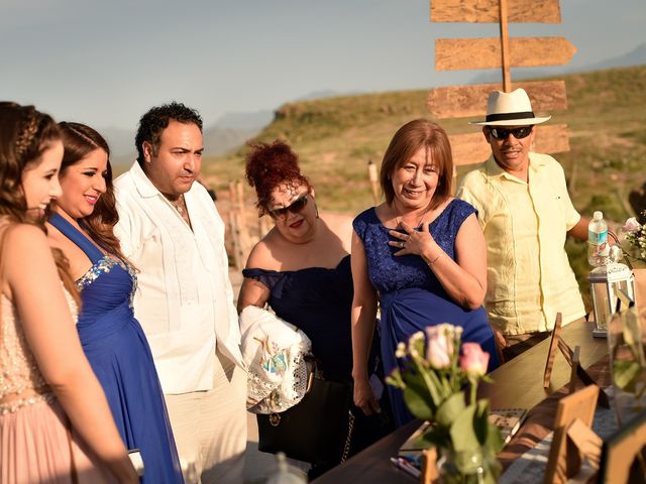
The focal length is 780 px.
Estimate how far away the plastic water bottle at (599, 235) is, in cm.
324.8
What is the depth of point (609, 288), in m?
3.145
